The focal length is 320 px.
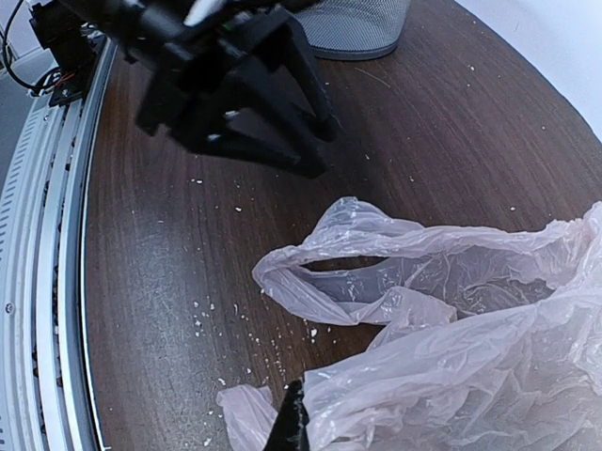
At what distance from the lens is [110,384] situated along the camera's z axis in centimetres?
19.3

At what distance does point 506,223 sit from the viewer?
0.878 feet

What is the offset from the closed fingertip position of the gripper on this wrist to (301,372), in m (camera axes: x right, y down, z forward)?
(-0.004, 0.050, 0.115)

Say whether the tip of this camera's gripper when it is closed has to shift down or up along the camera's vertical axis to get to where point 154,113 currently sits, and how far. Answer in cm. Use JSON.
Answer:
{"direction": "up", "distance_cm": 11.0}

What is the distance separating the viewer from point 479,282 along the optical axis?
19.5 cm

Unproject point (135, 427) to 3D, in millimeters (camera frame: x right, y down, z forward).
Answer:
(-126, 152, 179)

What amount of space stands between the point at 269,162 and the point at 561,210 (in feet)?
1.051

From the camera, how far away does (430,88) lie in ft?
1.181

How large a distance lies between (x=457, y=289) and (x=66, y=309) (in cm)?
32.0

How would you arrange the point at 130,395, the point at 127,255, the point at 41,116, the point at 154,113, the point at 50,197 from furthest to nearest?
the point at 41,116 > the point at 50,197 > the point at 127,255 > the point at 130,395 > the point at 154,113

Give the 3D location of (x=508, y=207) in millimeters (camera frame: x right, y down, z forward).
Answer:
(204, -16, 276)

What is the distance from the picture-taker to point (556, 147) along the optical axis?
1.064 feet

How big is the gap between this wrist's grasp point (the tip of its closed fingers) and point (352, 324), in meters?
0.128

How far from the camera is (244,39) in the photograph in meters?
0.132

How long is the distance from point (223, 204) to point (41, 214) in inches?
8.50

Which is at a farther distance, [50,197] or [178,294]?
[50,197]

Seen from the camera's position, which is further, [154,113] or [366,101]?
[366,101]

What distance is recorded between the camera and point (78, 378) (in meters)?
0.194

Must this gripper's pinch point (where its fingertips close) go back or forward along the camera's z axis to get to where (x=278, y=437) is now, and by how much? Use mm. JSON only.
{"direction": "back", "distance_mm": 31}

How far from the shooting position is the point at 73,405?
0.180m

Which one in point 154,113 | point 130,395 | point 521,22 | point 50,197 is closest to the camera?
point 154,113

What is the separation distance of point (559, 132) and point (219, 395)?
1.678 ft

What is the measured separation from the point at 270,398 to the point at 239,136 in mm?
172

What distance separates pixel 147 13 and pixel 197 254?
0.597ft

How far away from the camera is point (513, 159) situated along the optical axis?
0.308 m

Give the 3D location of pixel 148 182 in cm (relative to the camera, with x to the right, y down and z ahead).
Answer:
(-15.3, -4.0, 28.3)

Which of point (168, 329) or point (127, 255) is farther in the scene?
point (127, 255)
